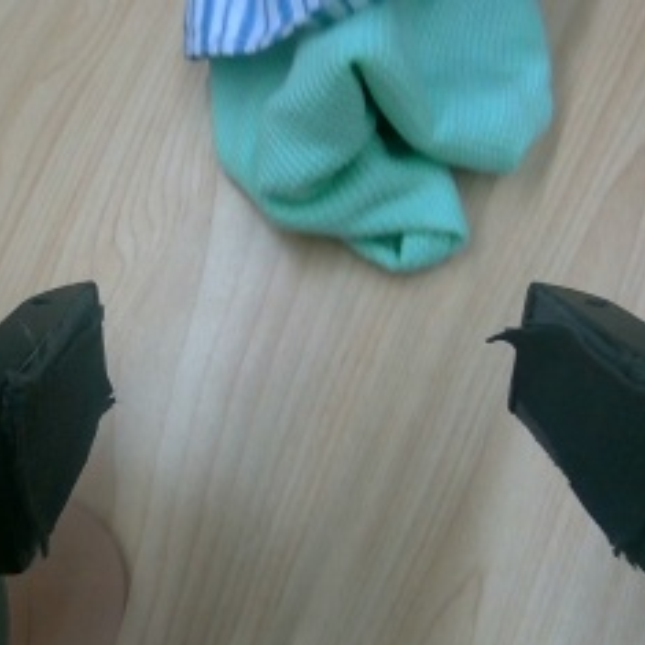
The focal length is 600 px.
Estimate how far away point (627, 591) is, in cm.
16.1
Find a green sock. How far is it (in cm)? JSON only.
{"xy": [385, 138], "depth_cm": 18.0}
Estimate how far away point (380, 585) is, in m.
0.176
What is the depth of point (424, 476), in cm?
18.1
